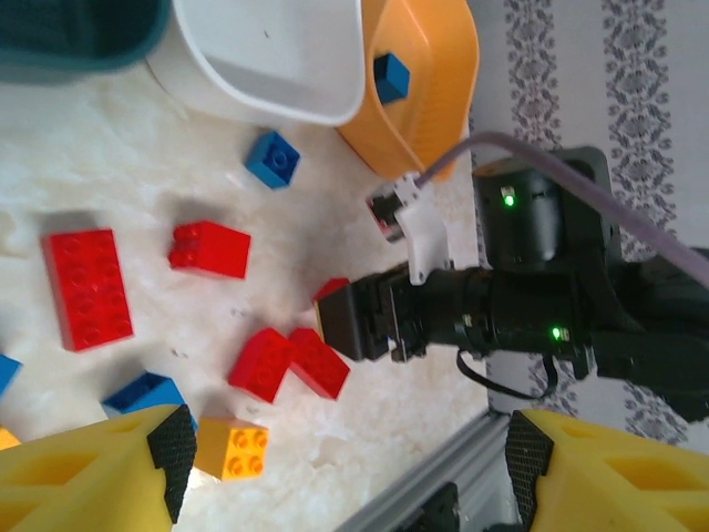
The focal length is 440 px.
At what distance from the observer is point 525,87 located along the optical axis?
675mm

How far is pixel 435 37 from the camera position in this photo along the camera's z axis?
537 millimetres

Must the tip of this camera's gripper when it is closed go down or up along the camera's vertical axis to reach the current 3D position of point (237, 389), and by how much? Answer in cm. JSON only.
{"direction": "down", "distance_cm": 5.4}

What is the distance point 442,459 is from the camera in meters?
0.555

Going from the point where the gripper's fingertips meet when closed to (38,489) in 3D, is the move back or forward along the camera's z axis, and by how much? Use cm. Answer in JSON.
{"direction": "back", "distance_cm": 3.5}

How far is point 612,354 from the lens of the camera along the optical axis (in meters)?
0.223

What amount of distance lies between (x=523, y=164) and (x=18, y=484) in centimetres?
24.2

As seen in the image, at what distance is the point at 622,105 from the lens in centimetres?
59.6

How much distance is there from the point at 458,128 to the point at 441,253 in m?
0.217

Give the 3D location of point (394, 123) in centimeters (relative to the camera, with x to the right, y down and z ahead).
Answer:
(5.4, -16.5, 49.1)

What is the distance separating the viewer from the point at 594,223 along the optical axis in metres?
0.225

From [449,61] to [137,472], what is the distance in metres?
0.573

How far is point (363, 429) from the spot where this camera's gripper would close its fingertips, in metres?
0.364

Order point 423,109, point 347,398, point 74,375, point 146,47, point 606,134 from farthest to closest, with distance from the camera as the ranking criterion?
point 606,134 → point 423,109 → point 347,398 → point 74,375 → point 146,47

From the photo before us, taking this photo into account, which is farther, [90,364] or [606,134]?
[606,134]

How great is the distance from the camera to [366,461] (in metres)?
0.437

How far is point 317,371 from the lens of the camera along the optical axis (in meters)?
0.360

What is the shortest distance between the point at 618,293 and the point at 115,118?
308 mm

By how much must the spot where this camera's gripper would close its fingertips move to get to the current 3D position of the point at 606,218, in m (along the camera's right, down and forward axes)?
(0.137, -0.061, 0.136)

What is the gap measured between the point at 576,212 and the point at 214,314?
0.240 m

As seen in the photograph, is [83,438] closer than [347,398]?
Yes

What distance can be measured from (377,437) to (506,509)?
402 mm

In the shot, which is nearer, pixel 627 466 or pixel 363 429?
pixel 627 466

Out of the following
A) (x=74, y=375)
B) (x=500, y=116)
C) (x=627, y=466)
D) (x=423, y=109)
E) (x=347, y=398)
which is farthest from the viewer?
(x=500, y=116)

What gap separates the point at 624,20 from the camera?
0.587 metres

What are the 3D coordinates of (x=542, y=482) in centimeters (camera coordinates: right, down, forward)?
(3.6, 3.9, 7.9)

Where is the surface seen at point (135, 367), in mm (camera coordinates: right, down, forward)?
(-131, 60, 268)
